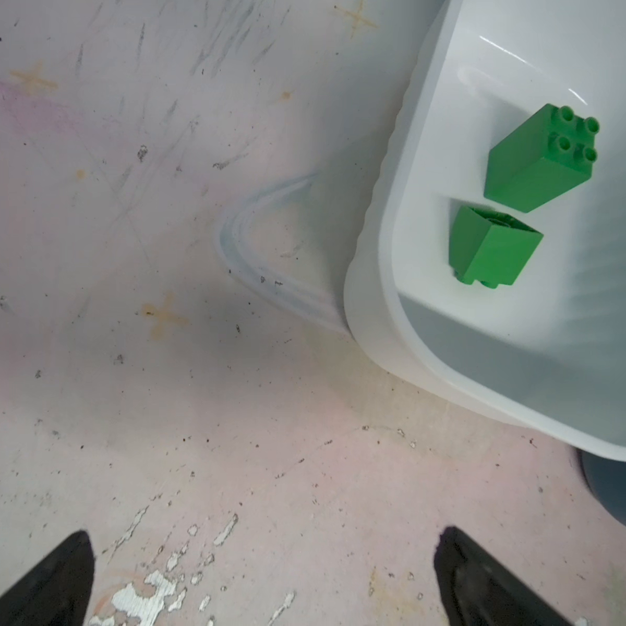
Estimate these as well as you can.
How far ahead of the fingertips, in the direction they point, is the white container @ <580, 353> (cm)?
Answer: 11.6 centimetres
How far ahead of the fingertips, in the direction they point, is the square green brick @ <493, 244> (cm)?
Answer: 12.6 centimetres
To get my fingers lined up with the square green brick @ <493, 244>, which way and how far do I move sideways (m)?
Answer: 0.125 metres right
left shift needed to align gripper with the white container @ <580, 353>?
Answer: no
